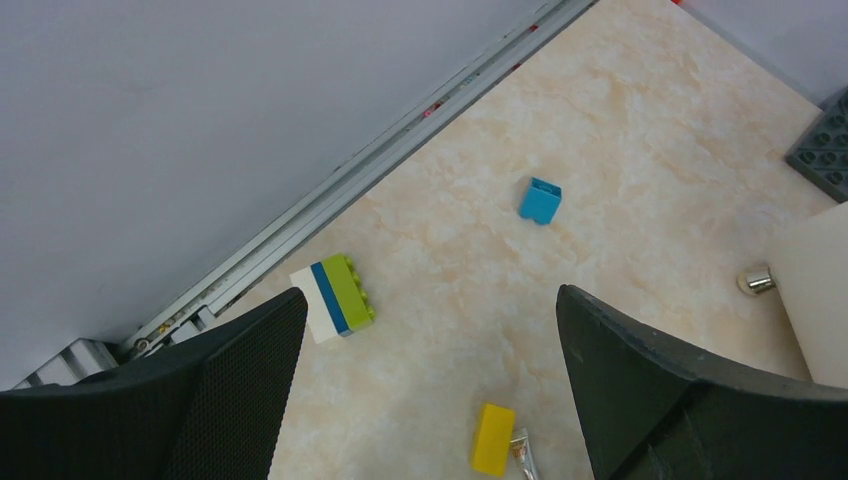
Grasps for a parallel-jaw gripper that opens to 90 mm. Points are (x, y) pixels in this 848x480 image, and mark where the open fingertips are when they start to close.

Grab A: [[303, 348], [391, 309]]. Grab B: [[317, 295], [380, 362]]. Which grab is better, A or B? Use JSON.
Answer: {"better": "A", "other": "finger_hits_object"}

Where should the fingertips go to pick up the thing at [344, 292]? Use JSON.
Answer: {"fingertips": [[308, 314], [374, 284]]}

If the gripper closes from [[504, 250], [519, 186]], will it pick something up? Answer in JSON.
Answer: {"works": false, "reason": "slips"}

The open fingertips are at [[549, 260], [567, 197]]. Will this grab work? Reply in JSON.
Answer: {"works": false, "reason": "slips"}

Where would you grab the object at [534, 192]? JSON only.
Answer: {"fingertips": [[501, 212], [568, 204]]}

